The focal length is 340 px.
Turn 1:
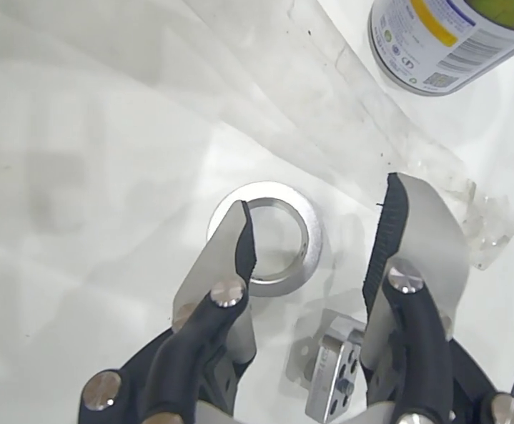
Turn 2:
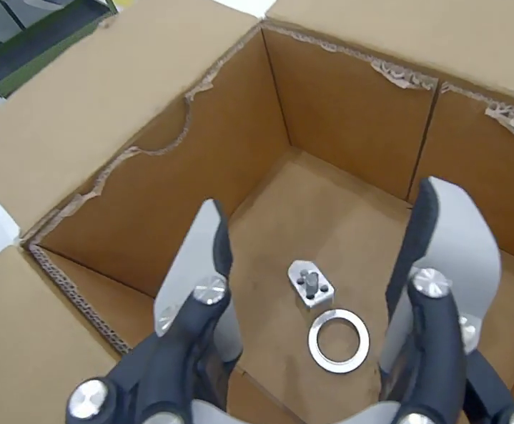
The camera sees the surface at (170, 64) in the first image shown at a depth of 16.1 cm.
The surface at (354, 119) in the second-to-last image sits 16.0 cm from the camera.
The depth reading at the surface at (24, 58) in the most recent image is 152.2 cm.
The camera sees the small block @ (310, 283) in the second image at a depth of 30.3 cm.
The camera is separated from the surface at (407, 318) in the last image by 7.8 cm.
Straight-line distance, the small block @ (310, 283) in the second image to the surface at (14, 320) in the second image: 20.6 cm.
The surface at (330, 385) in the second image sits 27.1 cm from the camera.
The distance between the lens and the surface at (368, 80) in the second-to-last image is 16.0 cm.
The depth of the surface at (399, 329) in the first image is 7.2 cm.
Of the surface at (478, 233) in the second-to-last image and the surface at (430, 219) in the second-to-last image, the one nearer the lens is the surface at (430, 219) in the second-to-last image.
